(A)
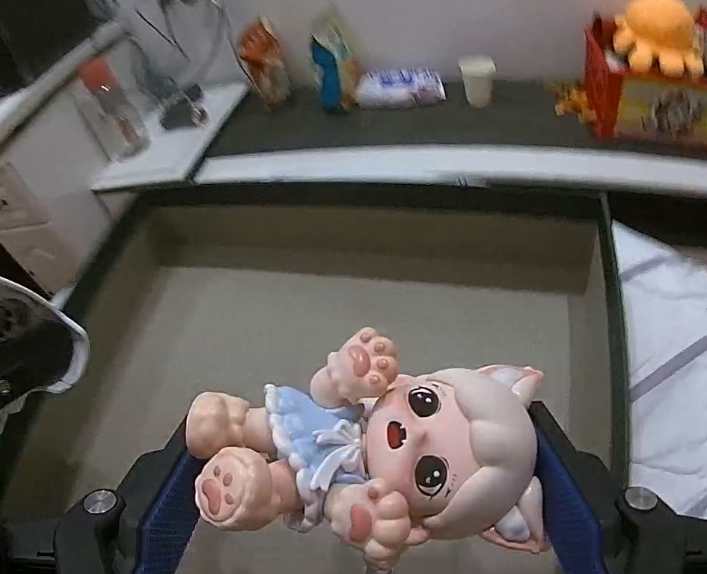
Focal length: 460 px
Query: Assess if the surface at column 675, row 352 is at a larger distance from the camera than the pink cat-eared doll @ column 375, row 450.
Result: yes
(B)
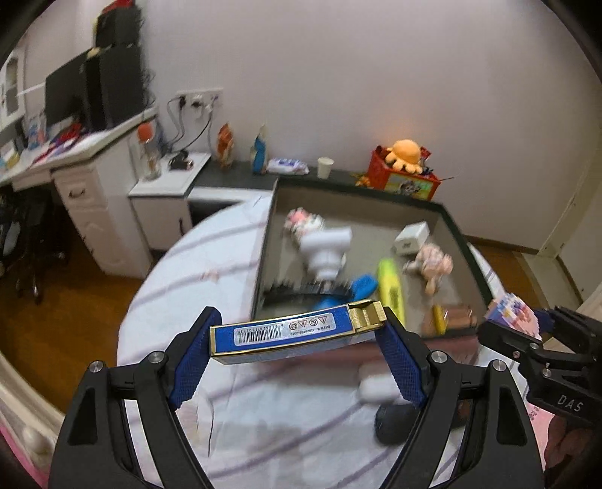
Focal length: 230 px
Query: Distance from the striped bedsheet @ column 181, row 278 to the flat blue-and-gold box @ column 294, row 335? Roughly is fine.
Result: 0.20 metres
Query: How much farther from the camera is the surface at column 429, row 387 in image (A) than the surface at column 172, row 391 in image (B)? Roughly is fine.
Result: 0.03 metres
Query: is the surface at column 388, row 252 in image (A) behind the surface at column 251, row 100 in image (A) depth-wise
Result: no
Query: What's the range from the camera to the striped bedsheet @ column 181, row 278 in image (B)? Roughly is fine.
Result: 0.24 metres
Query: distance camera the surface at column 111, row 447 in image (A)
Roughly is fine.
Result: 0.22 metres
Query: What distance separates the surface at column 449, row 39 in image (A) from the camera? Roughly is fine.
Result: 0.91 metres
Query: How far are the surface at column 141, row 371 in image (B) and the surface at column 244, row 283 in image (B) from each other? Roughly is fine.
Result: 0.19 metres
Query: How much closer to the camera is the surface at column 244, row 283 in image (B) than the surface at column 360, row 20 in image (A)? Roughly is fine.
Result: 0.67 metres
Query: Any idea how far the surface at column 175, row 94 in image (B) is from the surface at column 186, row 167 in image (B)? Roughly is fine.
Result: 0.41 metres
